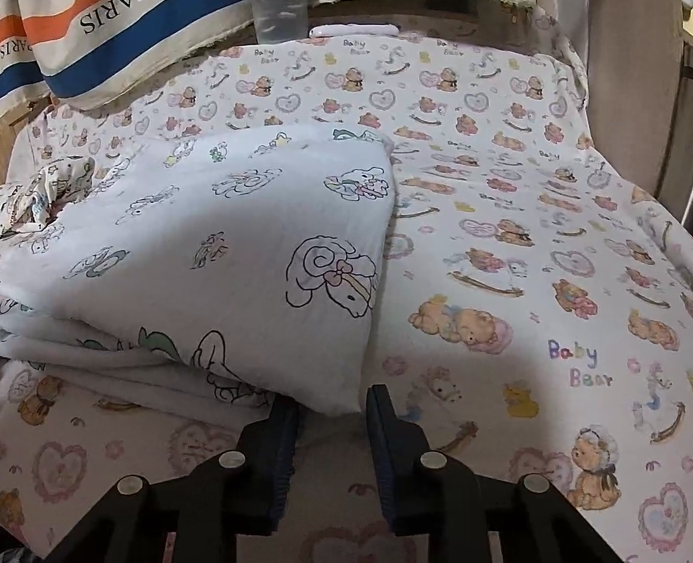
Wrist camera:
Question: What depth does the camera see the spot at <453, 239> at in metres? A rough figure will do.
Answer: 0.21 m

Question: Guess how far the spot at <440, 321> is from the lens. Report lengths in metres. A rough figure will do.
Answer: 0.16 m

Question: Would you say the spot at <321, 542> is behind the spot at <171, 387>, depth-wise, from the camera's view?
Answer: No

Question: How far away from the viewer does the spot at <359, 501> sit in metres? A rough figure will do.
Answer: 0.10 m

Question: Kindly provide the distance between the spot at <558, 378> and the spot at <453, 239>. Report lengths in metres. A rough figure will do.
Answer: 0.11 m

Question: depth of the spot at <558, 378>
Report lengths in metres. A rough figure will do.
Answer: 0.13 m

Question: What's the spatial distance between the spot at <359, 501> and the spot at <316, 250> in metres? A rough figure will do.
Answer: 0.10 m

